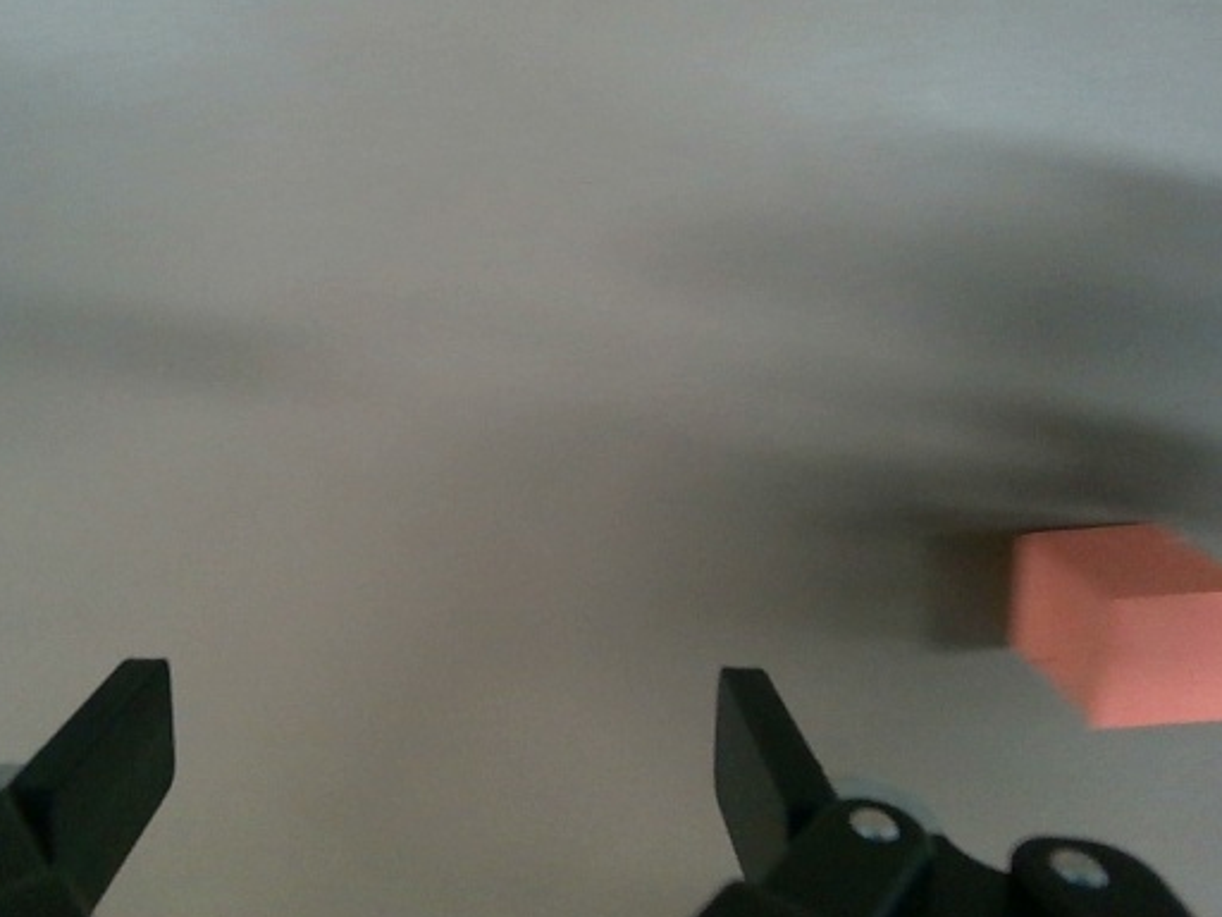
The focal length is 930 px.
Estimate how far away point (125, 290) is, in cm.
38.5
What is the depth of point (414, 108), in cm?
36.6
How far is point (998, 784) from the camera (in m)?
0.451
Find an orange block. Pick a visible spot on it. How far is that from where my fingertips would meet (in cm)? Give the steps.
Where the fingertips would meet: pixel (445, 718), depth: about 16.4 cm
Orange block: pixel (1132, 622), depth: about 35.1 cm
Forward = object depth - fingertip depth = 35.1 - 16.4 = 18.7 cm
Right of the fingertips: about 25.1 cm
Down from the fingertips: about 3.5 cm
Total distance = sqrt(forward^2 + right^2 + down^2) = sqrt(18.7^2 + 25.1^2 + 3.5^2) = 31.5 cm
